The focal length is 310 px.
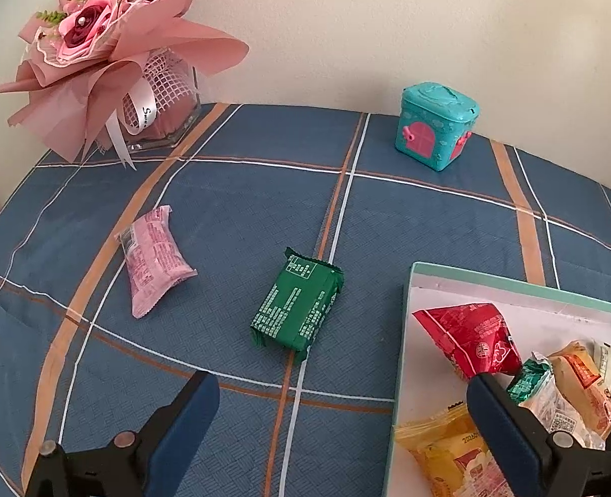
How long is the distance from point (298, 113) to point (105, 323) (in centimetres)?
36.6

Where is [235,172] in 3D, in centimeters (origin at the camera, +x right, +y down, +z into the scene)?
(-8.0, -8.7, 33.9)

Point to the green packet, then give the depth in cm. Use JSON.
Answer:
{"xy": [298, 312], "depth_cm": 20.8}

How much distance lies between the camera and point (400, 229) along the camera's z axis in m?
0.280

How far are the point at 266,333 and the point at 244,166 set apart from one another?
21.5cm

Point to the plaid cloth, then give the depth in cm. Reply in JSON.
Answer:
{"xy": [242, 204], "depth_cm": 30.6}

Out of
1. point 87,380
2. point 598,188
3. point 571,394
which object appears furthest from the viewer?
point 598,188

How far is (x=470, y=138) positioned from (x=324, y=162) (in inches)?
9.32

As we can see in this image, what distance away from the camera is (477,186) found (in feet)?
1.059

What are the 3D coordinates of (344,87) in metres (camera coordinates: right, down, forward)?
(0.051, -0.240, 0.411)

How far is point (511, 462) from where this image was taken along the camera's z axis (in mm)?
55

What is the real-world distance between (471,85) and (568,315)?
33.1 cm

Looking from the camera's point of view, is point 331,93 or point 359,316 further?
point 331,93

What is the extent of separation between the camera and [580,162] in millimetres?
355

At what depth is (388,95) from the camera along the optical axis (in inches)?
15.89

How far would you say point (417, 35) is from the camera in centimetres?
32.4

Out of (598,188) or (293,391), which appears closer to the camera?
(293,391)

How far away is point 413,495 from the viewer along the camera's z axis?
0.471 ft

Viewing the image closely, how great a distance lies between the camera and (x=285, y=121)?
410mm
